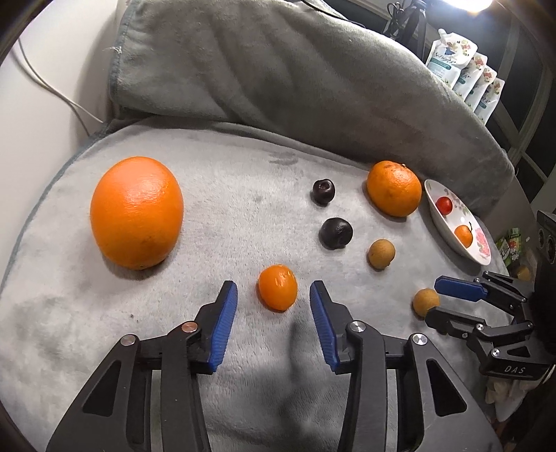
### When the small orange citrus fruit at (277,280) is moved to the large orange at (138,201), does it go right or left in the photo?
Left

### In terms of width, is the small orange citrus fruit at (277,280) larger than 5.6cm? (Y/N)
N

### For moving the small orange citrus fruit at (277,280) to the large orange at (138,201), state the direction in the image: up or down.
Up

